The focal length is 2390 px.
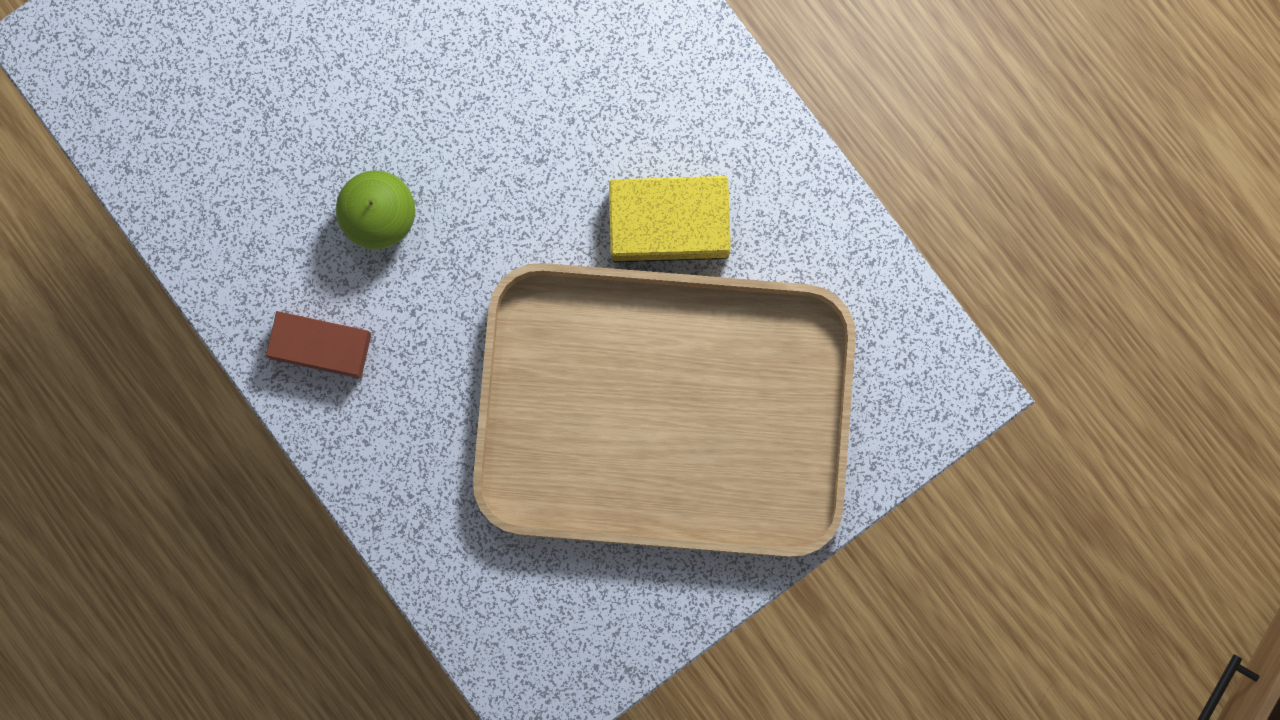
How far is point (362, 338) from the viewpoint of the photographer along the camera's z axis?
77.61 inches

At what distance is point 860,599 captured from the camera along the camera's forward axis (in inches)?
106.30

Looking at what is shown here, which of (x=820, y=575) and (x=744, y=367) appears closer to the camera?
(x=744, y=367)

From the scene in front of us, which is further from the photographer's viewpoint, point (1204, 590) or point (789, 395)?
point (1204, 590)

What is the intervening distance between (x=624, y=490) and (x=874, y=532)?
78.5 centimetres

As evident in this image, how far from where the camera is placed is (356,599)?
2.70 meters

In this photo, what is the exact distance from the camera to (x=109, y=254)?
9.014ft

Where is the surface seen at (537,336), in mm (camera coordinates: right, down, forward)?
(-85, -20, 1995)

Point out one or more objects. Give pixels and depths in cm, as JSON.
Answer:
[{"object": "block", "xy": [318, 344], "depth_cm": 197.1}, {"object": "sponge", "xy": [669, 219], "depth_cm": 197.2}]

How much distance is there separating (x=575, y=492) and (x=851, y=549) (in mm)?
791

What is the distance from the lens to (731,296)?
1998mm

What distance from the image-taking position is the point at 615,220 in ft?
6.47

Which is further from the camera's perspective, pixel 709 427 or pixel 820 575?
pixel 820 575

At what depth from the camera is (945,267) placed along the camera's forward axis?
2.74m

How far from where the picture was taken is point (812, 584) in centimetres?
270.2

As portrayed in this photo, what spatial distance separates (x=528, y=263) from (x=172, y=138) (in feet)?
1.05

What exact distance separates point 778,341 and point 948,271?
791 mm

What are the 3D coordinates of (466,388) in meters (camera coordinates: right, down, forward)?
(-0.144, 0.024, 1.993)
